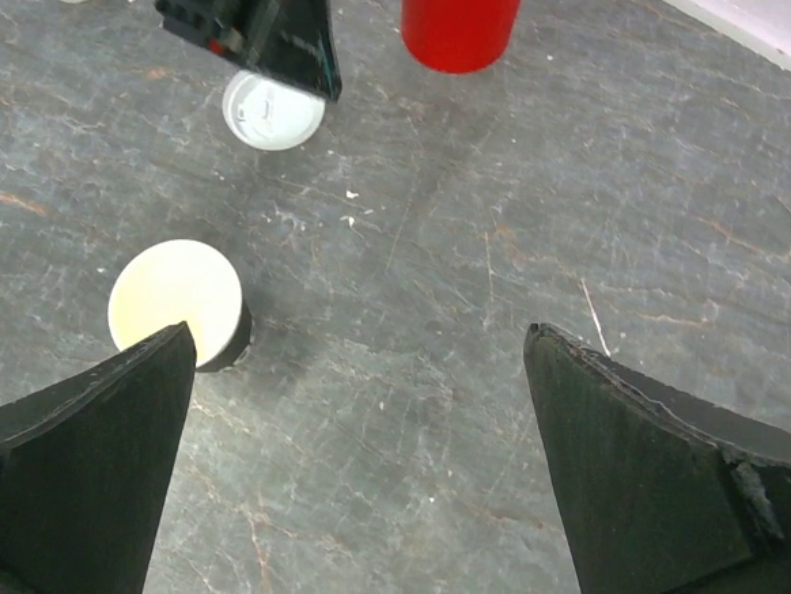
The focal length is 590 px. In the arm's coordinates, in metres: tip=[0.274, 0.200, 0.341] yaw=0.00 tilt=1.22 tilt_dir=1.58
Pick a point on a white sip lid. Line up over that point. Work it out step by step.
White sip lid: pixel (272, 114)
Spot straight below the gripper: (376, 426)
Error right in the picture ~ -0.094 m
Error up in the picture ~ 0.280 m
Picture right, in the arm's axes = (cos(yaw), sin(yaw)) = (cos(0.00), sin(0.00)) = (1.000, 0.000)
Picture up, in the arm's axes = (-sin(yaw), cos(yaw)) = (0.000, 1.000)
Move = error right * picture right + error up * picture up = -0.094 * (1.000, 0.000) + 0.280 * (0.000, 1.000) = (-0.094, 0.280) m
New position = tip + move = (0.274, 0.200) + (-0.094, 0.280) = (0.180, 0.480) m
Length of the move = sqrt((-0.094)**2 + 0.280**2) = 0.295 m
Already lined up (within 0.02 m)? 0.295 >= 0.02, so no
